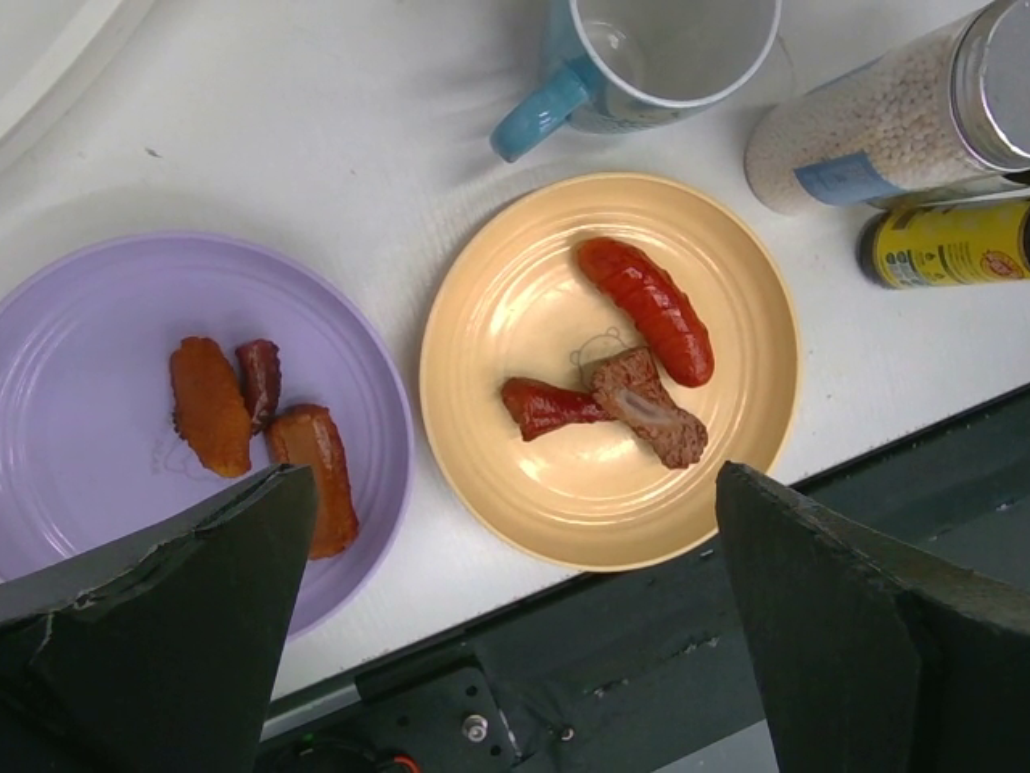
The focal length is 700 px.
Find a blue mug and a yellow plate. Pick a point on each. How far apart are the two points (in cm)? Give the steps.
Blue mug: pixel (644, 57), depth ≈ 33.8 cm
Yellow plate: pixel (578, 498), depth ≈ 36.9 cm
Offset in the image plane ≈ 22.1 cm
Depth offset = 36.9 - 33.8 = 3.1 cm
Total distance = sqrt(offset in the image plane^2 + depth offset^2) = sqrt(22.1^2 + 3.1^2) = 22.3 cm
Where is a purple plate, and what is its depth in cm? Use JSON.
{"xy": [71, 466], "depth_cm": 32.1}
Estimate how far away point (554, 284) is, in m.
0.36
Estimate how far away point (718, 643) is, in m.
0.41
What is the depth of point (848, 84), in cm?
29.4
